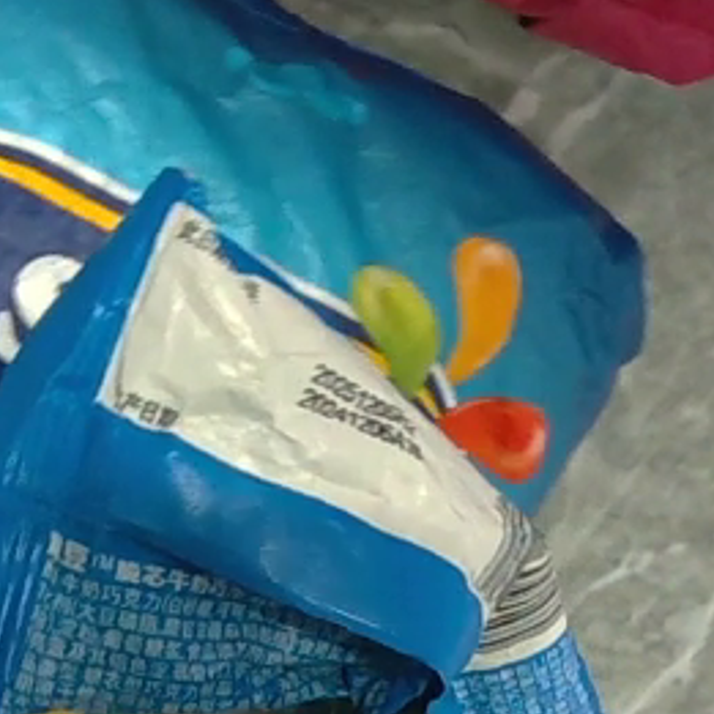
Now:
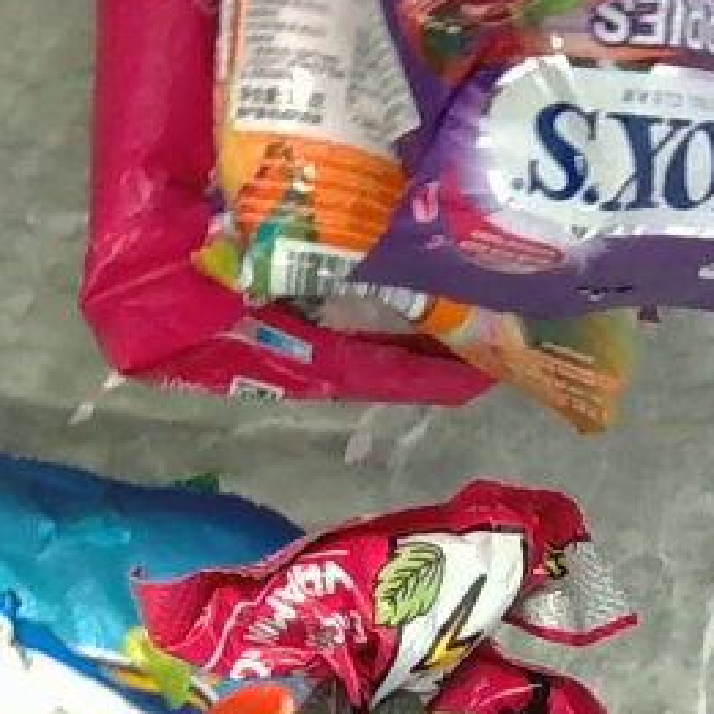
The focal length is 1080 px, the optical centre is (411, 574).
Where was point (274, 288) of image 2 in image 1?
out of view
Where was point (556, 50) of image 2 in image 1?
out of view
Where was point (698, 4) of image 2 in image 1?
out of view
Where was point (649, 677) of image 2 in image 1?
out of view
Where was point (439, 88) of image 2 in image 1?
out of view
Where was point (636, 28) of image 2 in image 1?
out of view
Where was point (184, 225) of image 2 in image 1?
out of view
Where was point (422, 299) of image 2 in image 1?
out of view
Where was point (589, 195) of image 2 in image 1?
out of view
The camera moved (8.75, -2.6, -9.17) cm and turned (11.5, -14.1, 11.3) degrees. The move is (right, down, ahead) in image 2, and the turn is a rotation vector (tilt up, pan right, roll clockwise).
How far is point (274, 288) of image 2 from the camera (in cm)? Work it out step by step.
Same point in image 1: out of view, so can't triangulate
Estimated depth ≈ 24.3 cm
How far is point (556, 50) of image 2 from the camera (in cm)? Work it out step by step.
Same point in image 1: out of view, so can't triangulate
Estimated depth ≈ 21.6 cm
